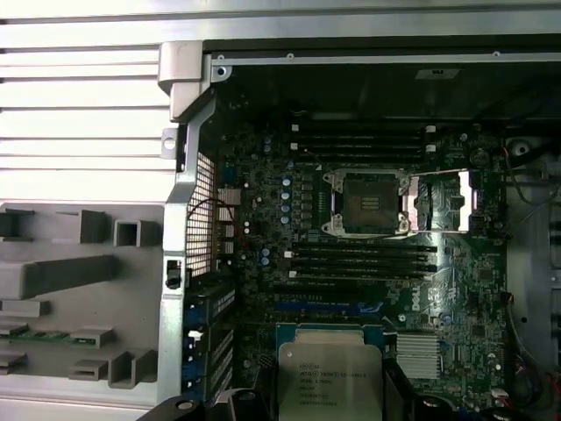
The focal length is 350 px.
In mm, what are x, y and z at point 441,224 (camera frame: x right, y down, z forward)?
(169, 10, 364)

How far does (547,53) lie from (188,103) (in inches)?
9.62

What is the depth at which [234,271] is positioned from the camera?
383mm

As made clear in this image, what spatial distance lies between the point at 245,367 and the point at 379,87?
0.310 metres

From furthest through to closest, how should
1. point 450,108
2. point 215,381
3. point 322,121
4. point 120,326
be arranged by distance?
point 120,326 > point 322,121 > point 450,108 > point 215,381

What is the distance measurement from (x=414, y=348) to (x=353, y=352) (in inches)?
10.36

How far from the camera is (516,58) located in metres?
0.227

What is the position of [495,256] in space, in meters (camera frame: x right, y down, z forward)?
(0.225, 0.044, 0.360)

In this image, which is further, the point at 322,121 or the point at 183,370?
the point at 322,121

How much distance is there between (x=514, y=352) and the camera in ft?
1.155

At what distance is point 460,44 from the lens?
0.751 ft

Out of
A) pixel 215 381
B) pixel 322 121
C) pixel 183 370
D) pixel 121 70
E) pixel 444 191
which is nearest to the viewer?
pixel 183 370

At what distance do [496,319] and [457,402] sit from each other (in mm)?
95

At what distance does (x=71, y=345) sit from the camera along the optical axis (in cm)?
40.8

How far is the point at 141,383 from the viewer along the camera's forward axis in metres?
0.402

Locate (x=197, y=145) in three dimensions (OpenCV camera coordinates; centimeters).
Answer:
(-6.2, -5.2, 25.8)

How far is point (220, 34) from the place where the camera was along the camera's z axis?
423 mm

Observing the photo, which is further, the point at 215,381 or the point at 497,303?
the point at 497,303

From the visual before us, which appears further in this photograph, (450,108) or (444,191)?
(444,191)

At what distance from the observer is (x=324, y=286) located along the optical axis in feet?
1.226

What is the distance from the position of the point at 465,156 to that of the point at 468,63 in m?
0.159

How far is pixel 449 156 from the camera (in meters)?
0.370

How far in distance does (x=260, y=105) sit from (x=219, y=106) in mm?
79
